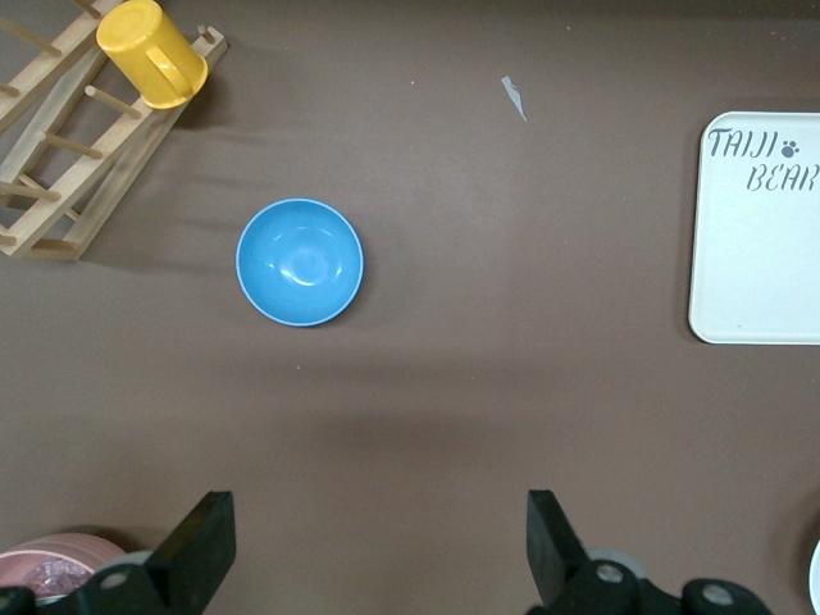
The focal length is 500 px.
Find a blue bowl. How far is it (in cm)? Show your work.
Location: (300, 259)
Edge pixels: (254, 217), (345, 308)
Span in pixels = sqrt((345 - 254)^2 + (308 - 217)^2) = 129 px
Physical span ≈ 13.8 cm
Depth = focal length * physical span / span in pixels = 500 * 13.8 / 129 = 53.5 cm
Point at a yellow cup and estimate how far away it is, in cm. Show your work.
Location: (137, 35)
Edge pixels: (126, 75), (179, 30)
Span in pixels = sqrt((179 - 126)^2 + (75 - 30)^2) = 70 px
Physical span ≈ 6.6 cm
Depth = focal length * physical span / span in pixels = 500 * 6.6 / 70 = 47.1 cm
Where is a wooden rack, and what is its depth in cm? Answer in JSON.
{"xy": [60, 73], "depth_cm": 51.1}
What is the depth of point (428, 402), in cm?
59.4
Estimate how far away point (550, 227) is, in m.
0.57
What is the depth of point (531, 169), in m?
0.57
